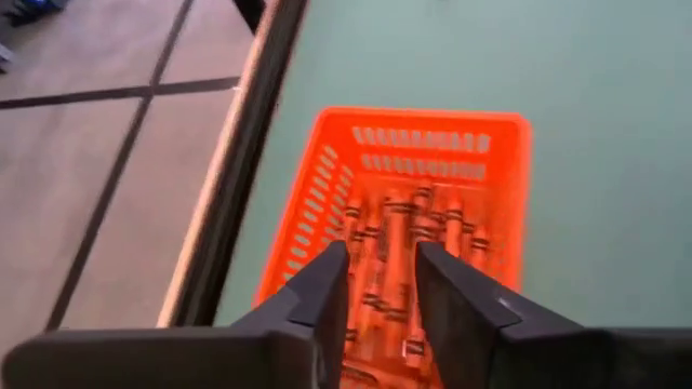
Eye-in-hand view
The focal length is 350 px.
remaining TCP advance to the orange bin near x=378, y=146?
~132 millimetres
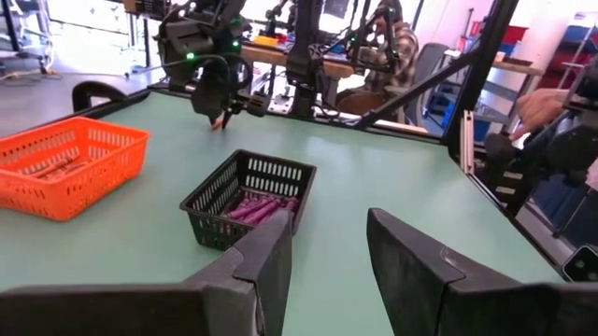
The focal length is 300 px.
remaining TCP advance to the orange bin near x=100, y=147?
~308 millimetres
